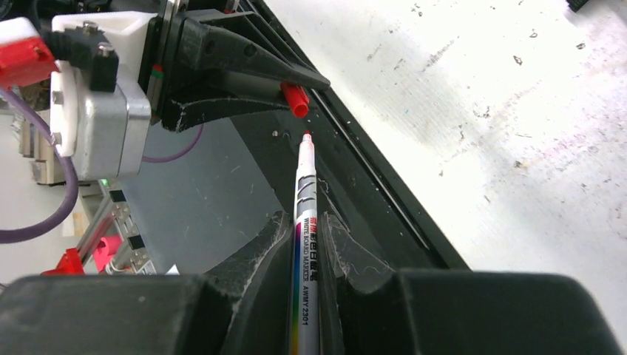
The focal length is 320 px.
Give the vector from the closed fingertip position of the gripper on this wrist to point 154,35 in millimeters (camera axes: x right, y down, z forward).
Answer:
(-76, -90, 12)

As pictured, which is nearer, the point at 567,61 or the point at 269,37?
the point at 269,37

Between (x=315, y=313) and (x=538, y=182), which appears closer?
(x=315, y=313)

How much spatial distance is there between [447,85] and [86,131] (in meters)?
0.316

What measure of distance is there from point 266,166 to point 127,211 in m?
0.441

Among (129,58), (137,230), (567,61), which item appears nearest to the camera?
(129,58)

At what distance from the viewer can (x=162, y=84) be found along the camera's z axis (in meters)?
0.172

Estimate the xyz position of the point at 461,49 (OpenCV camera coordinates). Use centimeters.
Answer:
(15.0, -12.7, 31.8)

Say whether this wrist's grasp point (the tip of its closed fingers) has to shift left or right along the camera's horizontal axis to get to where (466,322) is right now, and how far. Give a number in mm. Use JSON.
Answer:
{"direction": "right", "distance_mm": 17}

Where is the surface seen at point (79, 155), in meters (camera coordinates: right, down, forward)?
(-0.094, -0.009, 0.129)

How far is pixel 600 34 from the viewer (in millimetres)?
260

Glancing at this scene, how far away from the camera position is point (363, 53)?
37.9 centimetres

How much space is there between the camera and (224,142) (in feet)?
1.721

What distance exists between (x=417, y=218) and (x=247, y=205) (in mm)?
262

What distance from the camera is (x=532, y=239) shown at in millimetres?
293

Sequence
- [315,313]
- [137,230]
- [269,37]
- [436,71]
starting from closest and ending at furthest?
[315,313] → [269,37] → [436,71] → [137,230]

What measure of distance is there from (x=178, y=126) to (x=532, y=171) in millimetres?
299

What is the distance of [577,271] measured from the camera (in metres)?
0.276

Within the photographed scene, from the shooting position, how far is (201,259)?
0.576 m

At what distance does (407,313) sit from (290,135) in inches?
16.67

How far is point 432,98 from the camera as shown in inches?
13.25

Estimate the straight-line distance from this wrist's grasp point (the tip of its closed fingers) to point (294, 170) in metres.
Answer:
0.296

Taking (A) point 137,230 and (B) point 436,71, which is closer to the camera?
(B) point 436,71

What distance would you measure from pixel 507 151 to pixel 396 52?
6.16 inches

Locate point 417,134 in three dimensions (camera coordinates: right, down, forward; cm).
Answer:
(11.5, -4.6, 34.8)

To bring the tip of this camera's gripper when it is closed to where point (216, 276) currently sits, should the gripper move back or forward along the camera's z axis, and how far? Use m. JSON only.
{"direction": "back", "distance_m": 0.079}

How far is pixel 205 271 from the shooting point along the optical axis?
57.2cm
